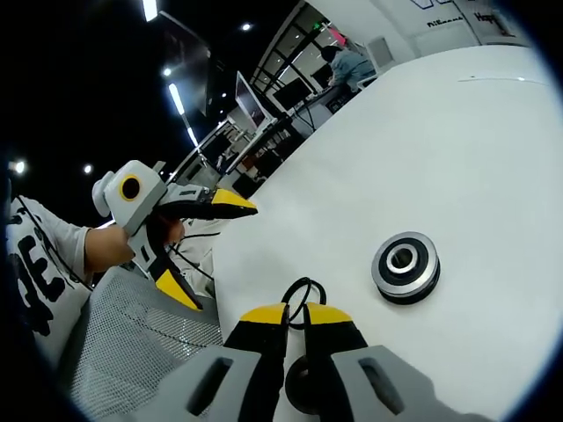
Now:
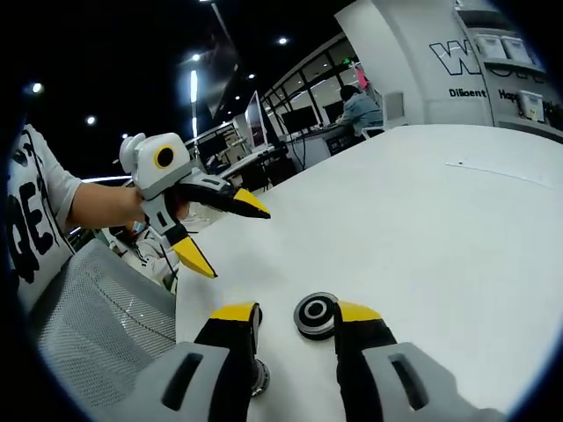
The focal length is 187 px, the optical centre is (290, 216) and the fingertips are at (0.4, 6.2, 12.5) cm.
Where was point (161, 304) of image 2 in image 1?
[201, 315]
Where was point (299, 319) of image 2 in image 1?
[383, 279]
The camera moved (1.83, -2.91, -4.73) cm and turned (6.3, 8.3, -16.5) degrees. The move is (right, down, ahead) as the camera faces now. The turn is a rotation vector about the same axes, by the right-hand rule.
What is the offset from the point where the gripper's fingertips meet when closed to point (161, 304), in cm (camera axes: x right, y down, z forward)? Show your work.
Match in image 1: (201, 315)
Lens distortion: too large to triangulate
Depth ≈ 23.7 cm
Right of the camera ≈ -22.1 cm
Down from the camera ≈ 15.1 cm
Offset = (right, down, depth) - fingertips = (-22.1, 15.1, 23.7) - (0.4, 6.2, 12.5) = (-22.5, 8.9, 11.2) cm
Would closing now pinch that exact spot? no
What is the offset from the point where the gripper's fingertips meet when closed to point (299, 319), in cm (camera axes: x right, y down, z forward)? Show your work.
Match in image 1: (383, 279)
Lens distortion: too large to triangulate
Depth ≈ 14.1 cm
Right of the camera ≈ 0.8 cm
Down from the camera ≈ 8.7 cm
Offset = (right, down, depth) - fingertips = (0.8, 8.7, 14.1) - (0.4, 6.2, 12.5) = (0.4, 2.5, 1.6) cm
Would closing now pinch that exact spot? no
